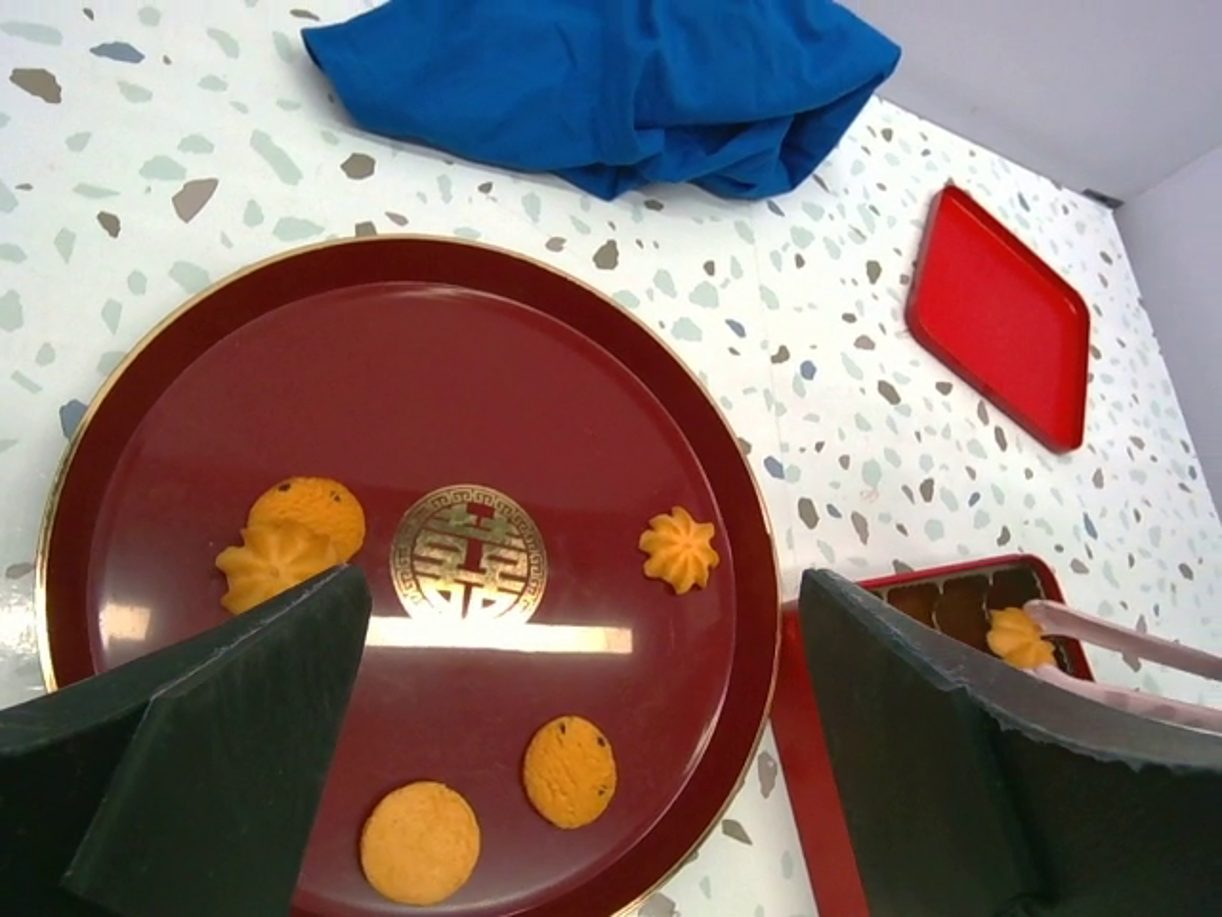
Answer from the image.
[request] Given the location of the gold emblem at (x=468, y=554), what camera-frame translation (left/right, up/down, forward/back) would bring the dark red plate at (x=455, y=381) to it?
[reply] Right 1.2 cm, down 7.9 cm, back 2.8 cm
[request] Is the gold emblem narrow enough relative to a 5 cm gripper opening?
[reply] No
